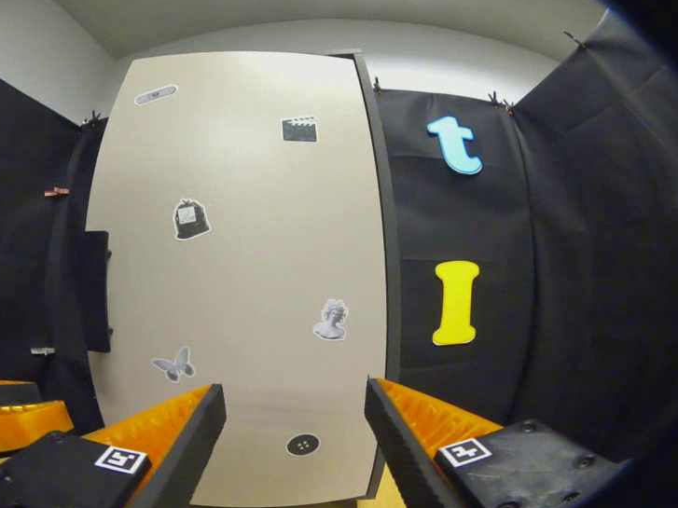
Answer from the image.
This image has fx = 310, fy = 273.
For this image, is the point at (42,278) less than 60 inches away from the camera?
yes
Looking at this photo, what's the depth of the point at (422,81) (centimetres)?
Maybe 115.0 centimetres.
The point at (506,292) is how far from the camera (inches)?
It's 39.2 inches away.
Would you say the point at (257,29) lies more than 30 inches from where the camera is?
yes
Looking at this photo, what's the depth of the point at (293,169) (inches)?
Maybe 13.5 inches.
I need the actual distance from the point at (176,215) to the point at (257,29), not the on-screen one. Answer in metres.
I get 1.681 metres.
